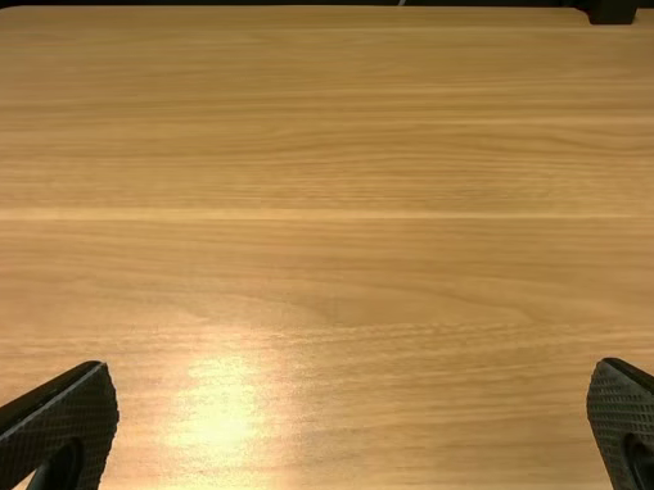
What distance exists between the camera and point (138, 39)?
0.503m

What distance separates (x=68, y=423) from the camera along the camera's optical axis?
7.1 centimetres

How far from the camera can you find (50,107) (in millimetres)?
412

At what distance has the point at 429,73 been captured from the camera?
43.9cm

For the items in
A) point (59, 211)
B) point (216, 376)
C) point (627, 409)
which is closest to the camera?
point (627, 409)

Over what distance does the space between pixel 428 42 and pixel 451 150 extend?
0.184 m

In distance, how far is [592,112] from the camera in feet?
1.280

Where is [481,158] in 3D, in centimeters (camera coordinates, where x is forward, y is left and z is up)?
(34.9, -10.9, 6.2)

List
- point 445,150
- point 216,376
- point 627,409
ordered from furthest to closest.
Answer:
point 445,150 → point 216,376 → point 627,409

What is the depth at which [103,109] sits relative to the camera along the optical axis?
409 mm

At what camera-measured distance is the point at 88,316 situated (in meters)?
0.263

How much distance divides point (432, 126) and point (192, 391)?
0.848ft

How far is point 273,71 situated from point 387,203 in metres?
0.204

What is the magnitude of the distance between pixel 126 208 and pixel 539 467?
269 mm

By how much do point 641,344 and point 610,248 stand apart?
66 millimetres

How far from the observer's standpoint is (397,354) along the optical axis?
242 mm

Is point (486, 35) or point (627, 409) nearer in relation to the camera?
point (627, 409)

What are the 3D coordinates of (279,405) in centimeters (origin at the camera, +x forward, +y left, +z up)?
(22.6, 2.1, -7.1)

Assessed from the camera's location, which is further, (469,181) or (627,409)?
(469,181)

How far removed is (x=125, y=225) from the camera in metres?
0.311

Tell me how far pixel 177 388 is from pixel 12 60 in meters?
0.411

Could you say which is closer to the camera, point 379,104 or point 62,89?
point 379,104

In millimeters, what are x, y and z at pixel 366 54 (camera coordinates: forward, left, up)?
(469, -38, 182)
